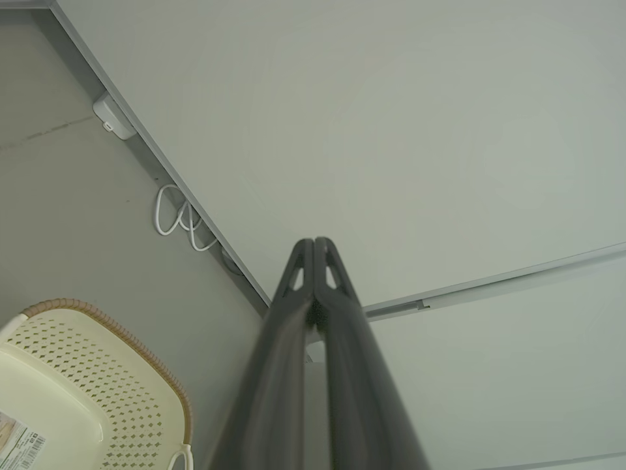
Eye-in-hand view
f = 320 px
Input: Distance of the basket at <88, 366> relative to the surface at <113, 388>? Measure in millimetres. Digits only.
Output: 52
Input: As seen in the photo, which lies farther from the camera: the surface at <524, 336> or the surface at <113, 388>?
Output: surface at <524, 336>
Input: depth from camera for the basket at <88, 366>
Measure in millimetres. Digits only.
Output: 446
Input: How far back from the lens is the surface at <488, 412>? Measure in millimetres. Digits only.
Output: 1141
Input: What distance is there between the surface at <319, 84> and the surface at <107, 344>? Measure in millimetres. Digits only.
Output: 539
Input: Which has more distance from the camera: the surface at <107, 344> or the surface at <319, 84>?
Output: surface at <319, 84>
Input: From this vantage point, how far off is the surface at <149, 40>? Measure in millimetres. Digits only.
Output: 569
